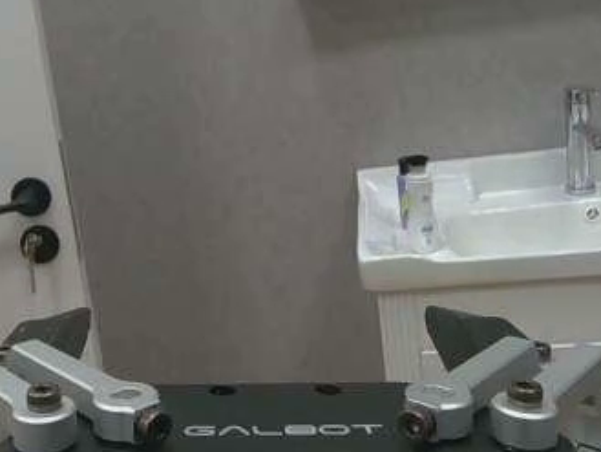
- Point <119, 333> and point <565, 194>: which is further from the camera?
- point <119, 333>
- Between point <83, 15> and point <402, 169>, what's the distance?
- 0.74 meters
- quick check: point <35, 268> or point <415, 0> closer to cam?
- point <35, 268>
- Please report the distance between the lens and point <302, 152>.
- 1.44 meters
- Please tell me whether point <83, 15> or point <402, 169> is farther from the camera.
- point <83, 15>
- Measure the straight-line distance from point <119, 333> to point <415, 0>.
- 0.94 meters
- What is the distance between point <302, 152> and point <35, 268>, measured point to point?
- 0.65 meters
